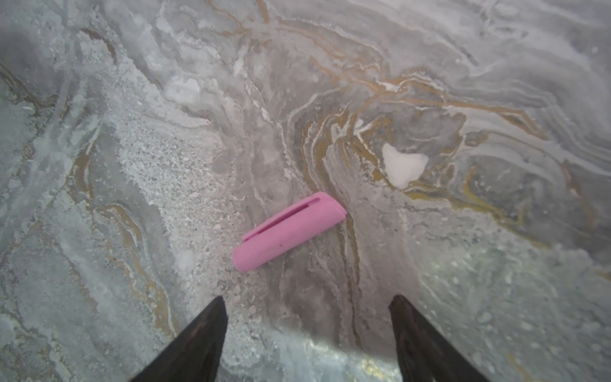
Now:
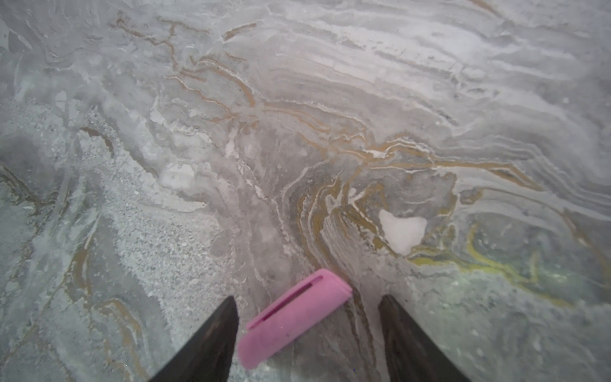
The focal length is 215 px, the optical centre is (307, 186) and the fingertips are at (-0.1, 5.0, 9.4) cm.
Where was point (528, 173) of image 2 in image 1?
[538, 121]
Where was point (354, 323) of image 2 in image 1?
[344, 245]
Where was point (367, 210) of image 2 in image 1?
[371, 142]
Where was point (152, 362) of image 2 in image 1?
[151, 263]
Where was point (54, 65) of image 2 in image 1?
out of view
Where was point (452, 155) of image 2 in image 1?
[465, 95]
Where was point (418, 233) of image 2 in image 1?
[418, 169]
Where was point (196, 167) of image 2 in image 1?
[202, 82]
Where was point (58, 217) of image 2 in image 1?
[59, 121]
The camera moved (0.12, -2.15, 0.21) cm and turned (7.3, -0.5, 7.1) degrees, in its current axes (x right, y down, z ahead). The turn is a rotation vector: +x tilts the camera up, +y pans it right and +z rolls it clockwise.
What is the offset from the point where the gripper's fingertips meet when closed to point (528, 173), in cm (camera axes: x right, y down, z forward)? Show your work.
Match in image 1: (538, 121)
Lens distortion: small
With the camera's turn undone = (538, 121) rotated by (-7.3, 0.5, -7.1) degrees = (525, 122)
Disparity in y = 122 - 173 = -51 px
Pixels from centre = 122 - 186 = -64 px
Depth = (focal length · move down - pixels from centre · move ahead) / disparity = (215 · (-2.15) - (-64) · 0.21) / (-51) = (-462.25 - (-13.44)) / (-51) = -448.81 / (-51) = 8.8 cm
Right of the camera = (x - centre x) · depth / focal length = (528 - 307) · 8.8 / 215 = 9.0 cm
Down from the camera = (y - centre y) · depth / focal length = (173 - 186) · 8.8 / 215 = -0.5 cm
From the fingertips = (right, down, depth) - fingertips = (9.0, -0.5, 8.8) - (-0.1, 5.0, 9.4) = (9.1, -5.5, -0.6) cm
If I closed now, would that point be between the fingertips? no
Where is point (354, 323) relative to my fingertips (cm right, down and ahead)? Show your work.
Match in image 1: (344, 245)
Lens distortion: small, but non-square pixels can throw off triangulation
Depth by eye ≈ 10.0 cm
Right of the camera ≈ 2.2 cm
Down from the camera ≈ 6.0 cm
From the fingertips = (right, down, depth) - fingertips = (2.2, 6.0, 10.0) - (-0.1, 5.0, 9.4) = (2.3, 1.0, 0.6) cm
If I closed now, would that point be between the fingertips? maybe
